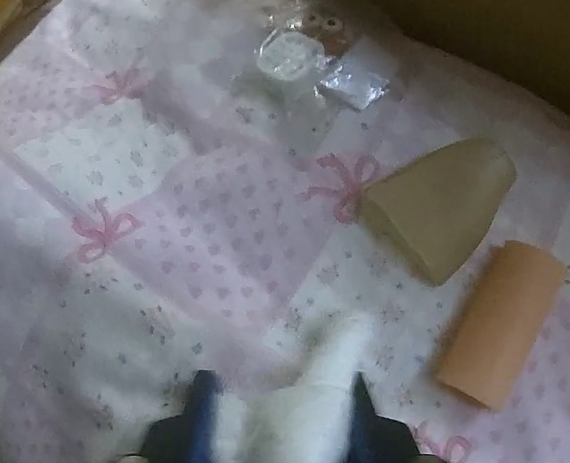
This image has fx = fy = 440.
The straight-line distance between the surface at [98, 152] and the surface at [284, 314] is 0.10 metres.
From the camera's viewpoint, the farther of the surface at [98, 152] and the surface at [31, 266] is the surface at [98, 152].
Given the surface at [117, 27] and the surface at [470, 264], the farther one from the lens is the surface at [117, 27].
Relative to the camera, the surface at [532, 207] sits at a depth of 0.13 metres.
